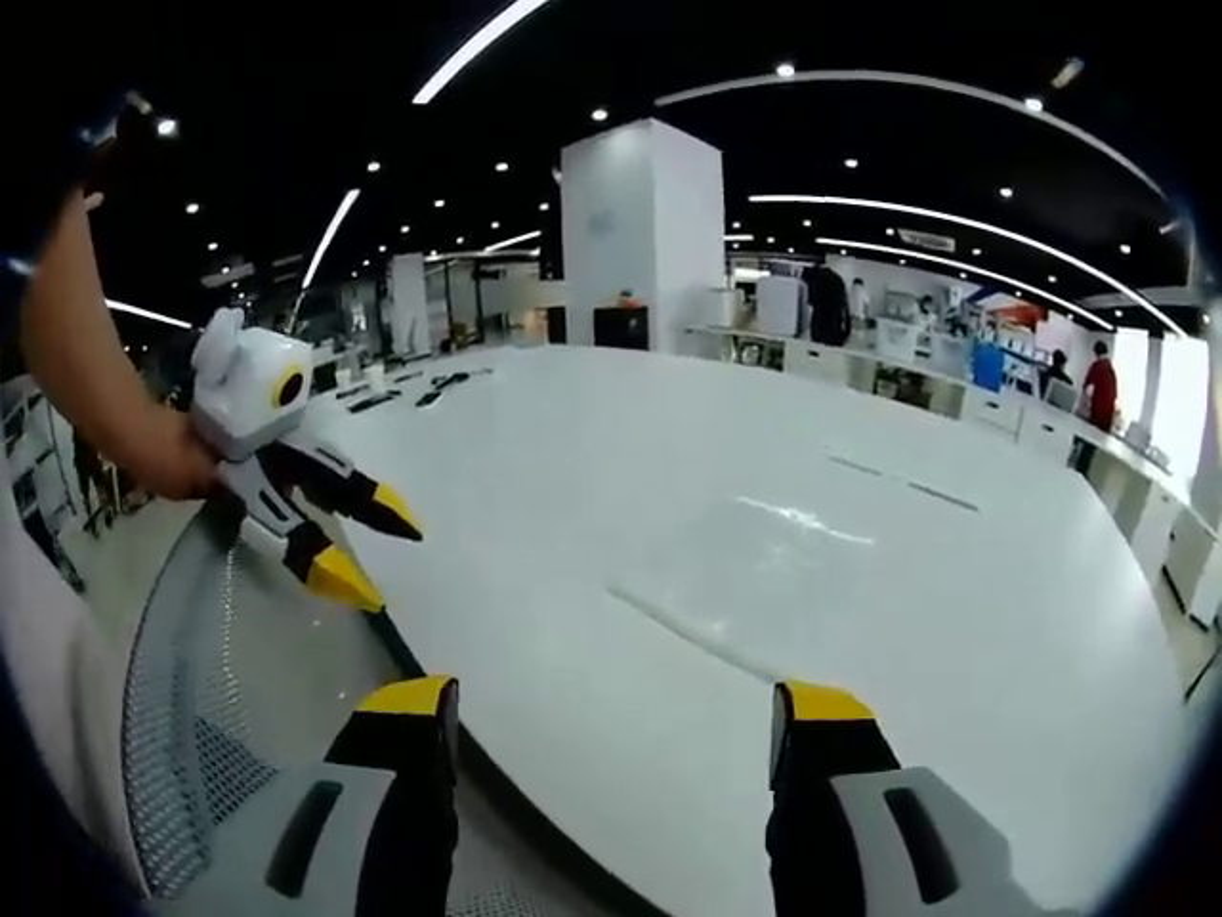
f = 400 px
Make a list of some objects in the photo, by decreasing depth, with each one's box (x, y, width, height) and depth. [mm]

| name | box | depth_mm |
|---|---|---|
| black box | [594, 306, 55, 46] | 2732 |
| white cabinet | [783, 340, 67, 46] | 2190 |

